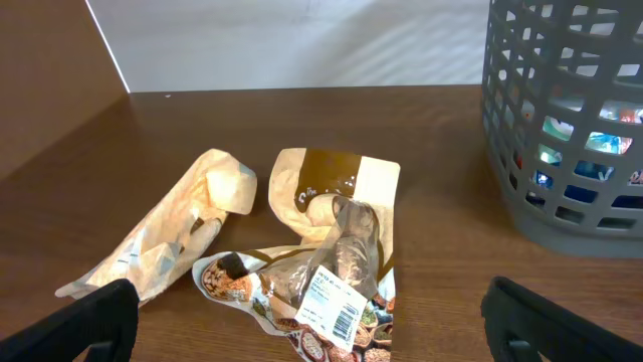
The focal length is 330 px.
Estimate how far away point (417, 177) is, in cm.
38.0
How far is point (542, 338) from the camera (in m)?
0.073
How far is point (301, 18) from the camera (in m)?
0.551
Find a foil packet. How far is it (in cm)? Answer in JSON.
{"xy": [177, 217], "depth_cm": 31.1}
